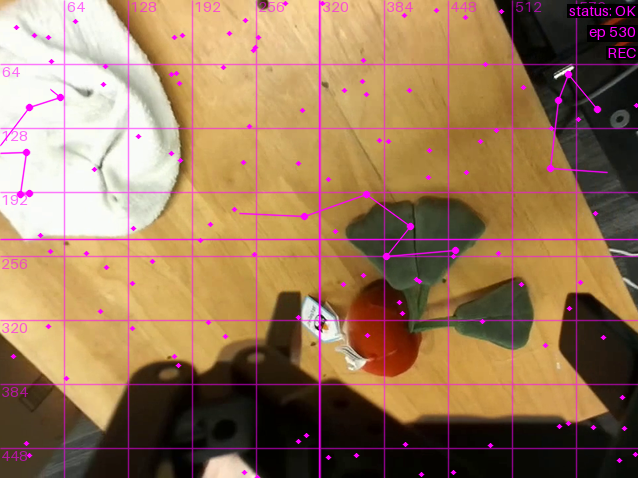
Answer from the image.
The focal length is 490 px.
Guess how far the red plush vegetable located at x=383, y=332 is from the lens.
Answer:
approx. 410 mm
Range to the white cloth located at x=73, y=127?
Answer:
approx. 409 mm
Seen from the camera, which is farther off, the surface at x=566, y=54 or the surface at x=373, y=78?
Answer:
the surface at x=566, y=54
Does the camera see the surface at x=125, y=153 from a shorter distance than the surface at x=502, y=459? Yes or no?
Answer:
no
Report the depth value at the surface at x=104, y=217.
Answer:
approx. 442 mm
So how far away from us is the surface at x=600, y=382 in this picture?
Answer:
approx. 133 mm
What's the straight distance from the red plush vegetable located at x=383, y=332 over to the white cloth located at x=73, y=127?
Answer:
approx. 306 mm
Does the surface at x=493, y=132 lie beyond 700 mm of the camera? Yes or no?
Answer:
no
